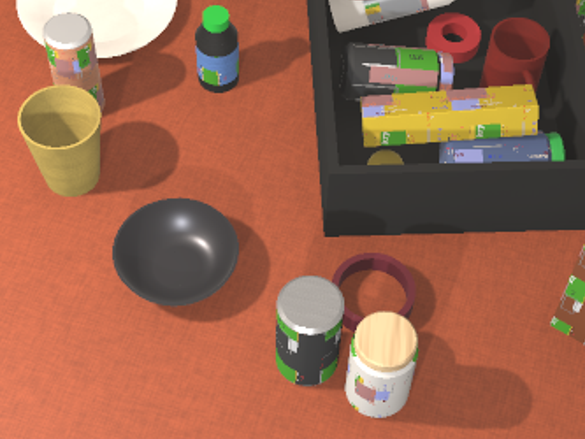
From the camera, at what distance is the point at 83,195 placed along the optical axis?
1383 mm

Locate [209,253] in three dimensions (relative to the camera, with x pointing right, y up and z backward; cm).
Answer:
(-9.1, -3.8, -133.7)

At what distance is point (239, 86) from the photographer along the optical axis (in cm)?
147.7

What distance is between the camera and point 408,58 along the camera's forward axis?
4.542ft

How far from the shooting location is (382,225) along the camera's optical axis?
1.346m

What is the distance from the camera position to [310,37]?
4.954ft

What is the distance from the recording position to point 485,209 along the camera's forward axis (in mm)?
1329

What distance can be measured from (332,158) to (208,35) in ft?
0.789

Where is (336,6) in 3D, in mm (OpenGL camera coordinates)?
(53, 258, -1478)

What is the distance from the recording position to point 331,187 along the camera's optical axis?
1.279 meters

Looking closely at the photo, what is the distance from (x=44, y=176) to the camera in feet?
4.465

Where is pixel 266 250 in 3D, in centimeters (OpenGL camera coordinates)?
(-2.9, -3.4, -134.8)

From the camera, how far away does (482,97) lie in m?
1.346
